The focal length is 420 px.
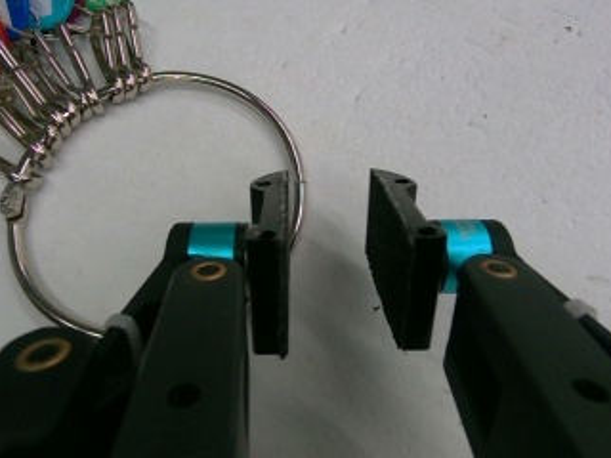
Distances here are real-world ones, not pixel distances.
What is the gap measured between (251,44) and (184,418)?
136mm

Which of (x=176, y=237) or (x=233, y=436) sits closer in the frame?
(x=233, y=436)

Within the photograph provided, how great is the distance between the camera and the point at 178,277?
6.7cm

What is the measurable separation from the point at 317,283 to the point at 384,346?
0.075ft

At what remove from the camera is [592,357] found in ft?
0.168

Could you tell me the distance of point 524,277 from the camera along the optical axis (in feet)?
0.221

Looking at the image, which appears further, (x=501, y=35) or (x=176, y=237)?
(x=501, y=35)

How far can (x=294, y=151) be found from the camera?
0.125 m

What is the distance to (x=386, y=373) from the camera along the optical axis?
100 mm

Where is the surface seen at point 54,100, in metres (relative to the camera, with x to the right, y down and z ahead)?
(-0.078, -0.040, 0.126)

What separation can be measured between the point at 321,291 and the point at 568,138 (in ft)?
0.307

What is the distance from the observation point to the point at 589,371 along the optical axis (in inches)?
1.93

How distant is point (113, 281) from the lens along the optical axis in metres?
0.109

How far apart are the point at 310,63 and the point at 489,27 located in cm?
6.9

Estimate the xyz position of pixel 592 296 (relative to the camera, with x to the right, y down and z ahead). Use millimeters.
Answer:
(75, 18, 109)

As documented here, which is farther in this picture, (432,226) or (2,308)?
(2,308)

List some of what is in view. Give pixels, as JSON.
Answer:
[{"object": "ring", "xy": [220, 83]}]

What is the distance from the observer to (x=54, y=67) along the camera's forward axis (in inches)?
5.05
